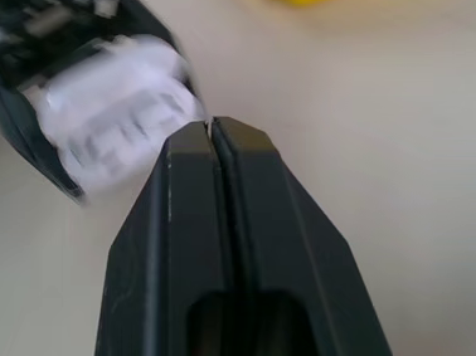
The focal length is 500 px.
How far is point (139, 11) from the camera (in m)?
0.22
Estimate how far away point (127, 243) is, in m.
0.06
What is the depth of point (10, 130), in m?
0.19
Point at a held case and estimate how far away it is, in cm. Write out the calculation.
Position in the image: (119, 117)
Edge pixels: (56, 149), (187, 72)
Size in the image = sqrt((187 - 56)^2 + (149 - 72)^2) = 152 px
True size: about 5.4 cm
Distance = focal length * true size / size in the image = 500 * 5.4 / 152 = 17.8 cm
